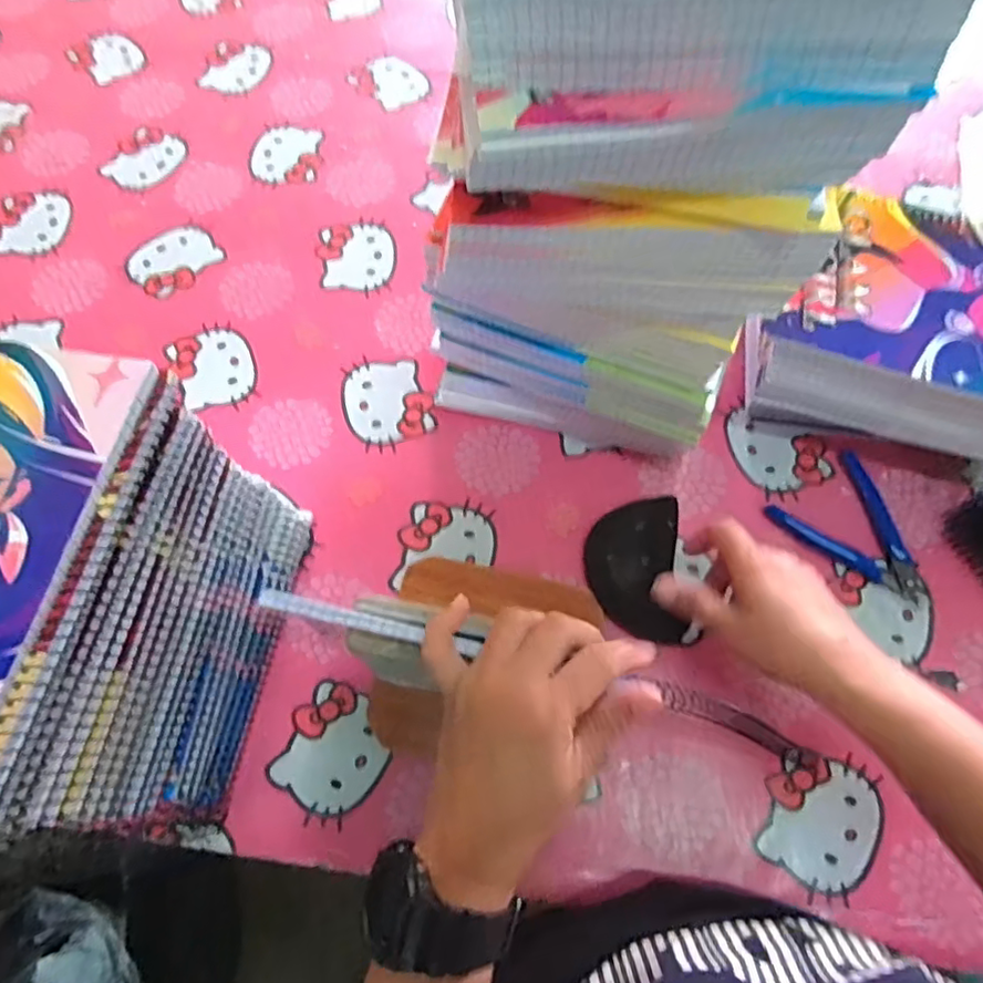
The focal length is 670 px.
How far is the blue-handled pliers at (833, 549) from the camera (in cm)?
50.7
